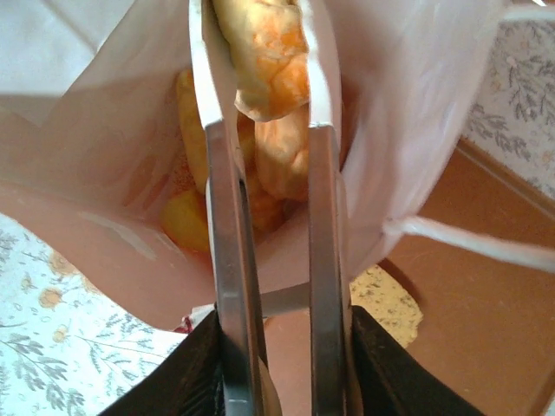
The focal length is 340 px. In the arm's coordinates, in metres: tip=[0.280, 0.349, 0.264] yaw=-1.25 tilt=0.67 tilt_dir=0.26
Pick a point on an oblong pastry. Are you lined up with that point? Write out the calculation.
Oblong pastry: at (251, 34)
Spot straight below the gripper: (272, 293)
Gap right in the image ≈ -0.011 m
Gap up in the image ≈ 0.101 m
Image right, in the arm's axes = (cos(yaw), sin(yaw)) = (cos(-1.25), sin(-1.25)) = (0.315, -0.949)
Image up, in the arm's axes = (-sin(yaw), cos(yaw)) = (0.949, 0.315)
Move = gap right * image right + gap up * image up = -0.011 * (0.315, -0.949) + 0.101 * (0.949, 0.315) = (0.092, 0.042) m
New position = tip + move = (0.280, 0.349) + (0.092, 0.042) = (0.372, 0.391) m
Distance to move = sqrt(0.092^2 + 0.042^2) = 0.101 m
Lined up (within 0.02 m)? 0.101 >= 0.02, so no
